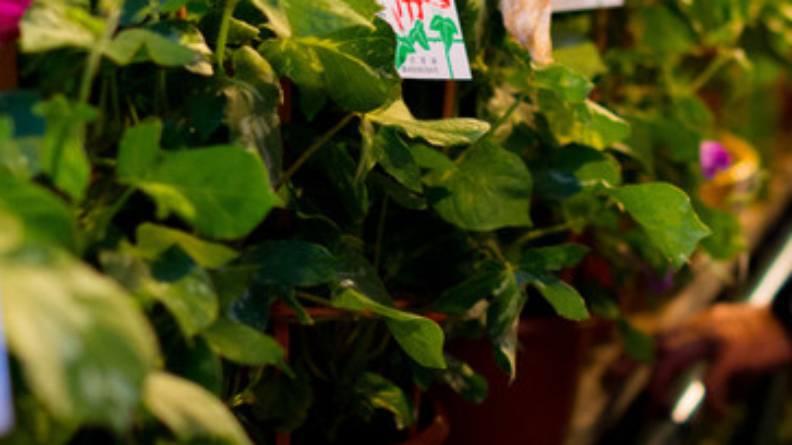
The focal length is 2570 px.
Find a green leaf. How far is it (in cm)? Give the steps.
Position in the image: (77, 339)
Edges: (20, 260), (134, 419)
Apparent size = √((134 - 20)² + (419 - 260)²) = 196 px
Actual size ≈ 7.7 cm
Depth = focal length × actual size / apparent size = 2570 × 7.7 / 196 = 101.0 cm
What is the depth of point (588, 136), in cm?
161.9
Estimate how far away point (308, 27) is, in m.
1.336
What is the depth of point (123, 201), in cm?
118.5
